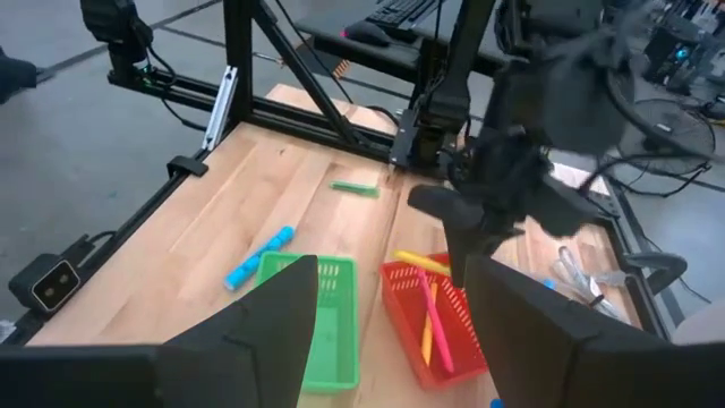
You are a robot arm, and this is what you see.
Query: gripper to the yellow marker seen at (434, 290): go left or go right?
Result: right
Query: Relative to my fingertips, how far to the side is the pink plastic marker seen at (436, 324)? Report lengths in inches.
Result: right: 3.2 inches
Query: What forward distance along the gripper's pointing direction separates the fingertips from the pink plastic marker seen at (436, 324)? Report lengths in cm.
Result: 26.5 centimetres
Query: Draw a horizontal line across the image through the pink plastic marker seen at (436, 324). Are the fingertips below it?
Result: no
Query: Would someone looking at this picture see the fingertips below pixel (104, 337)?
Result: no
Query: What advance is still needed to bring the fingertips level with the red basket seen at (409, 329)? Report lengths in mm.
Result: 232 millimetres
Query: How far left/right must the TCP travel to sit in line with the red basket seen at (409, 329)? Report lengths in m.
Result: right: 0.045 metres
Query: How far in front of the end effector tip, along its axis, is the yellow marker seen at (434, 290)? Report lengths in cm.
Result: 32.7 centimetres
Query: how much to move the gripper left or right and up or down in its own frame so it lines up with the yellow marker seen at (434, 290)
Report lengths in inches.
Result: right: 3.6 inches, down: 8.8 inches
